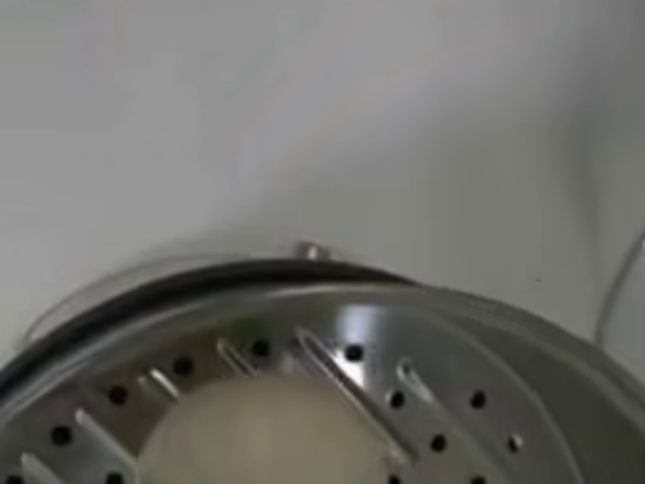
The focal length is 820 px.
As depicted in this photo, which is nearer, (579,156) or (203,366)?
(203,366)

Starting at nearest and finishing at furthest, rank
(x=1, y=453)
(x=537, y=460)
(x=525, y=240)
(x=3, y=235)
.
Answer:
(x=1, y=453) < (x=537, y=460) < (x=3, y=235) < (x=525, y=240)

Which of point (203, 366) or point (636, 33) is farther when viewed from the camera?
point (636, 33)

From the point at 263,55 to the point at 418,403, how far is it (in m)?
0.213

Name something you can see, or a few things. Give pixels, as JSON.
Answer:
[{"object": "baozi", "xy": [260, 475]}]

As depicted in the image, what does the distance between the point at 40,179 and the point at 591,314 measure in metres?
0.326

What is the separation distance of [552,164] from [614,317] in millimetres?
100

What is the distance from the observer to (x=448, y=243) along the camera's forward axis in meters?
0.471

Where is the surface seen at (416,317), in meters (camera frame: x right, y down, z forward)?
(0.033, 0.027, 0.298)

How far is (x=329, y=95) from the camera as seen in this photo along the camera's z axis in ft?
1.465

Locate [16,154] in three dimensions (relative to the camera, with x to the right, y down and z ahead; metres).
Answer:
(-0.150, -0.043, 0.391)

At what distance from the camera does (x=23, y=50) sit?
39.2cm

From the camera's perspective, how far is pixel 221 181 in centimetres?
42.7

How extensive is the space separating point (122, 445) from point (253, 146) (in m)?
0.203

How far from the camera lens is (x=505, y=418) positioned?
0.315 metres

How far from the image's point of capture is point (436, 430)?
1.003ft

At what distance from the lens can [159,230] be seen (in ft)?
1.366

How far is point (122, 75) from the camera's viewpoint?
0.408m
